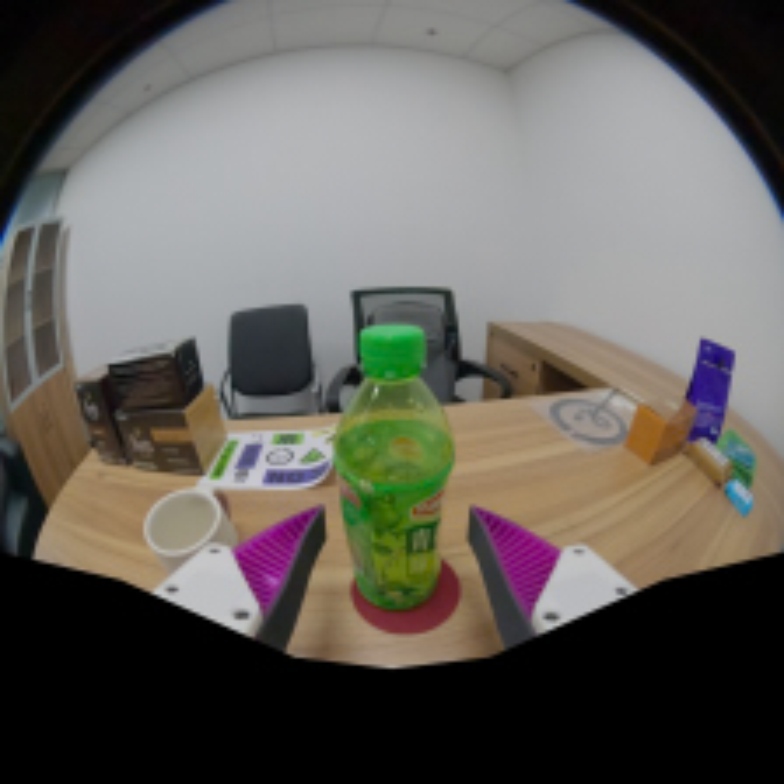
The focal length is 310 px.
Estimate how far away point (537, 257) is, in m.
1.463
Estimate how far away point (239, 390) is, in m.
1.224
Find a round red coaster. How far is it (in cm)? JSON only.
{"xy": [404, 621], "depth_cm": 17.9}
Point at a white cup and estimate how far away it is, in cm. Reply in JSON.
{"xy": [183, 523], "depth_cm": 20.1}
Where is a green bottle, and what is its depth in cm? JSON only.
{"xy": [397, 481], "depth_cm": 13.3}
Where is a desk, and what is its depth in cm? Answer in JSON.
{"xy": [561, 484], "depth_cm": 31.5}
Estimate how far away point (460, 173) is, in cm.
128.8
